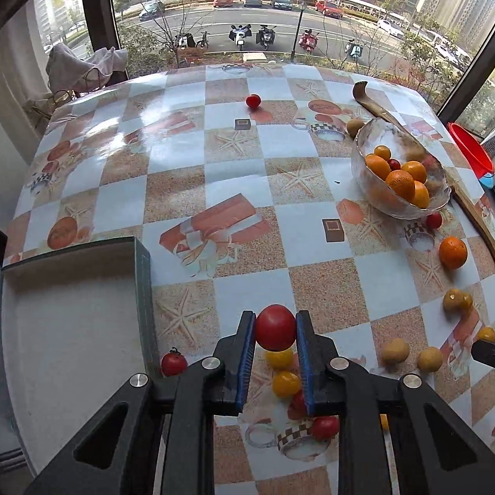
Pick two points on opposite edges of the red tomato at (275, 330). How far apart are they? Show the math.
Real size ≈ 2.3 cm
Endpoints: (275, 304), (275, 351)
Size in the image = 351 - 304 = 47 px
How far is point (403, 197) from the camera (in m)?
0.199
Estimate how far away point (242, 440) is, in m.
0.154
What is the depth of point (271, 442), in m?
0.156
